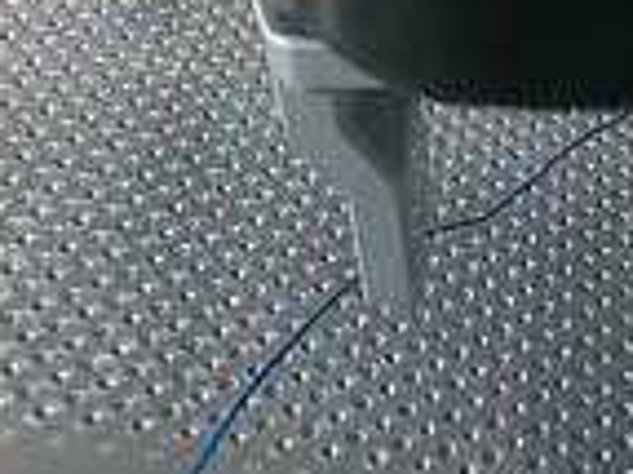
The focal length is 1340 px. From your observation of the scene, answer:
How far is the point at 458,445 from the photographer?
0.593m

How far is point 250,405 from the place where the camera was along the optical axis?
1.982 ft

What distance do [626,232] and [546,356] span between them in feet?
0.358

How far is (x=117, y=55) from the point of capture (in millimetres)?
790

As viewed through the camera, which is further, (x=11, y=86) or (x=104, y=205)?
(x=11, y=86)

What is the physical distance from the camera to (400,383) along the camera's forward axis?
0.619 metres

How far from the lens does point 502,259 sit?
686 mm

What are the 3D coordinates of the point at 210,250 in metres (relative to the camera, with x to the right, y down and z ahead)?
(-0.051, 0.006, 0.676)

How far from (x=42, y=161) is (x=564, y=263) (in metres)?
0.270

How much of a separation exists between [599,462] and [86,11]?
41.6cm

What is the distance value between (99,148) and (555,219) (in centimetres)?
24.1

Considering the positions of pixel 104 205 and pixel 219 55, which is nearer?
pixel 104 205

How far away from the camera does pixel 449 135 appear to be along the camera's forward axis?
761mm

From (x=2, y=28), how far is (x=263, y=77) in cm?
14.6

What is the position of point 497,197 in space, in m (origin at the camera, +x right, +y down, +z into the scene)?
(0.097, -0.022, 0.724)

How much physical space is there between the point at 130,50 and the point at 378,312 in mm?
239

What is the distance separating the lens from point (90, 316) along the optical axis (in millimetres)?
636

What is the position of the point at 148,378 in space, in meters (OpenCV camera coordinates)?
(-0.072, 0.062, 0.611)

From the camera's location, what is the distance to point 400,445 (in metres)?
0.593

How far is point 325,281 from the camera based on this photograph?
66.5cm
